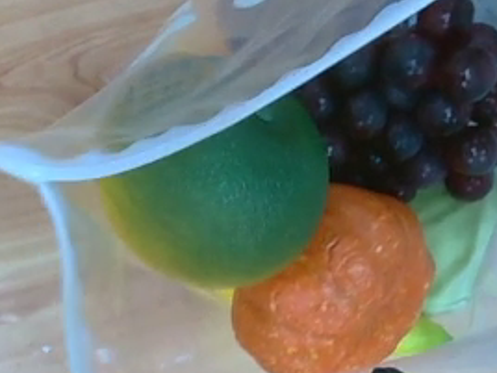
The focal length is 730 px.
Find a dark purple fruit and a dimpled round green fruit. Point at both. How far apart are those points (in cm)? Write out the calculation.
Dark purple fruit: at (470, 69), depth ≈ 23.6 cm
Dimpled round green fruit: at (223, 212), depth ≈ 21.9 cm
Offset across the image ≈ 9.6 cm
Depth offset = 23.6 - 21.9 = 1.7 cm
Distance = √(offset across the image² + depth offset²) = √(9.6² + 1.7²) = 9.7 cm
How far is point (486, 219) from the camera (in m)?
0.294
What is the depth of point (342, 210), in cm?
25.2
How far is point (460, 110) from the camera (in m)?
0.247
